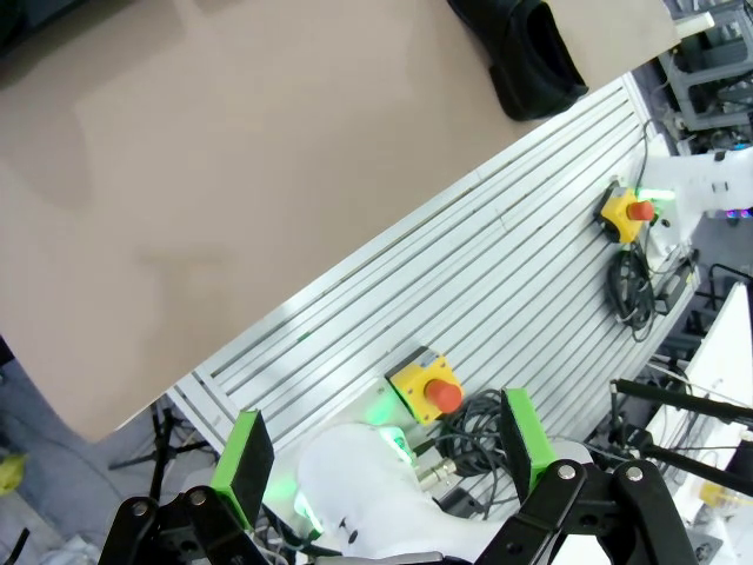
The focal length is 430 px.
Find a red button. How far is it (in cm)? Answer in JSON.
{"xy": [440, 393], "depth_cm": 52.0}
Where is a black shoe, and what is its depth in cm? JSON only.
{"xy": [537, 79], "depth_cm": 38.7}
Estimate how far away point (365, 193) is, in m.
0.41
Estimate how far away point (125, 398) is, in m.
0.34
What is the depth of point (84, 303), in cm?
31.7
